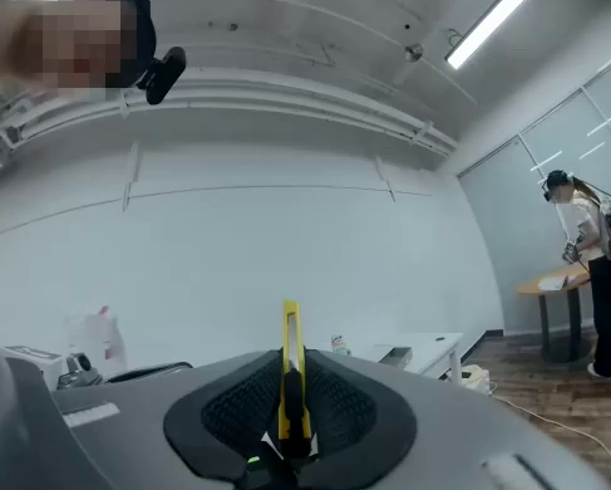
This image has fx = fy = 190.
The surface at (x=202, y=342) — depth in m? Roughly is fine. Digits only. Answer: 1.0
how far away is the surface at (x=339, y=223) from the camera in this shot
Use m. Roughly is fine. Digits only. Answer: 1.6
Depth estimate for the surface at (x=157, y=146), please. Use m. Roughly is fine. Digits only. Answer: 1.3
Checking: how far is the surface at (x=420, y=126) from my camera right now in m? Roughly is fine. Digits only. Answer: 1.8
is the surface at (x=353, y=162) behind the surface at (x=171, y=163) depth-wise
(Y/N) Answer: Y
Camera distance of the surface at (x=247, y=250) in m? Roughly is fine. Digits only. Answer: 1.2
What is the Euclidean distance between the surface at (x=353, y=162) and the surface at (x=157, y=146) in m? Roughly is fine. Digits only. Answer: 1.8
